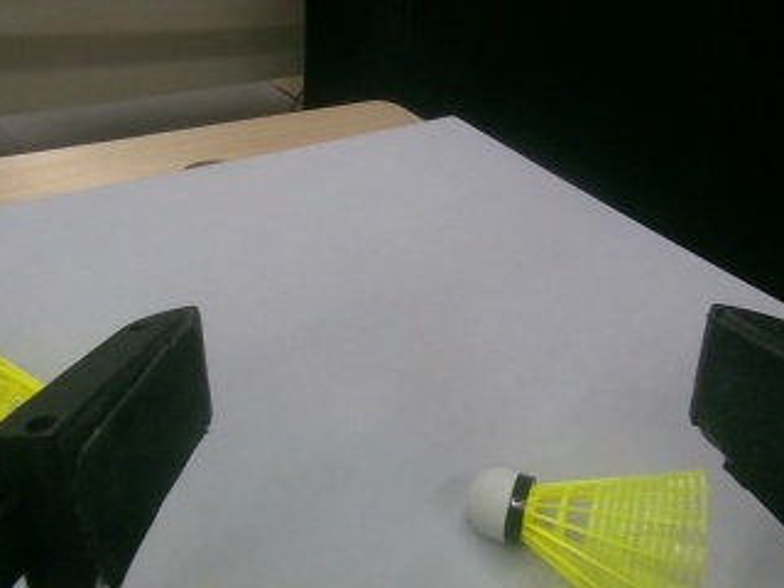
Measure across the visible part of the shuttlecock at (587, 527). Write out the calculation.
Real span ≈ 7.8 cm
Opposite edges: (476, 527), (703, 529)
Span in pixels = √((703 − 476)² + (529 − 527)²) = 227 px
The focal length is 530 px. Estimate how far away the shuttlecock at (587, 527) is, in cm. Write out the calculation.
Distance from the camera = focal length × real span / span in pixels = 530 × 7.8 / 227 = 18.2 cm
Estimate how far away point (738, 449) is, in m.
0.08
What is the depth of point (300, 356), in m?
0.27
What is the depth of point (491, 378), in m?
0.28
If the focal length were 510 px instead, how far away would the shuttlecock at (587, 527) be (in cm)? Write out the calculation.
Distance from the camera = focal length × real span / span in pixels = 510 × 7.8 / 227 = 17.5 cm
